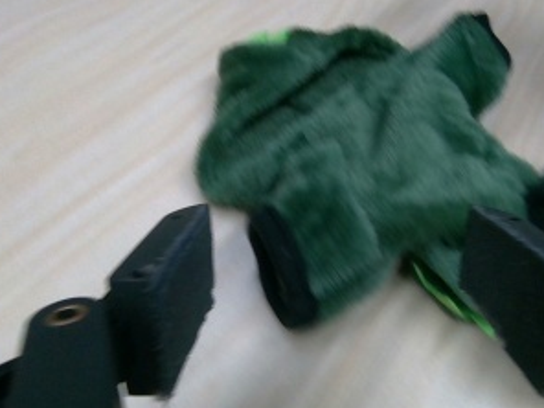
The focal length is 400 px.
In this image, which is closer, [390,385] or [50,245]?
[390,385]

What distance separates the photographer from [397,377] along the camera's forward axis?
15.8 centimetres

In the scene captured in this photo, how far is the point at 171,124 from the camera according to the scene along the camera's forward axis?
236mm

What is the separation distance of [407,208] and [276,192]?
0.052 m

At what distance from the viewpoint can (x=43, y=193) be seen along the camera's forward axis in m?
0.212

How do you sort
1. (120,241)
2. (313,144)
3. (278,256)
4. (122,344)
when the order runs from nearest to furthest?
1. (122,344)
2. (278,256)
3. (313,144)
4. (120,241)

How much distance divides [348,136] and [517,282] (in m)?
0.107

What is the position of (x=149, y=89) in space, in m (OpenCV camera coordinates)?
(-0.075, -0.071, 0.253)

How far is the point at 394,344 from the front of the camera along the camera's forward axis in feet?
0.542

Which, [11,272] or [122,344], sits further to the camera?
[11,272]

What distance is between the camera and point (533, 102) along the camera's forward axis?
0.792 feet

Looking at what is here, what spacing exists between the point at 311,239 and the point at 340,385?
0.060m

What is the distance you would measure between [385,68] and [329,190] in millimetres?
75

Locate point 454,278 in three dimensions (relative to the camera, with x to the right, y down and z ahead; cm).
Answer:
(7.6, 3.1, 16.0)

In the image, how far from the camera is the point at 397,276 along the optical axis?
181mm

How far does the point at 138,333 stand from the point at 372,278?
109 mm

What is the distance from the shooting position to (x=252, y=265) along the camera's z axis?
18.7cm

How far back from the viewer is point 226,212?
203mm

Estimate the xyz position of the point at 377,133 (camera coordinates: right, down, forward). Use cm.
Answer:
(4.7, -3.1, 17.2)

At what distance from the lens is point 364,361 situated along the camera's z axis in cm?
16.2

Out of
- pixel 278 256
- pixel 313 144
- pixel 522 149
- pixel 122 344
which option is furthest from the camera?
pixel 522 149

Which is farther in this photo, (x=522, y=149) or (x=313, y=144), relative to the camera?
(x=522, y=149)

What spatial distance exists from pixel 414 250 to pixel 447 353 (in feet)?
0.150
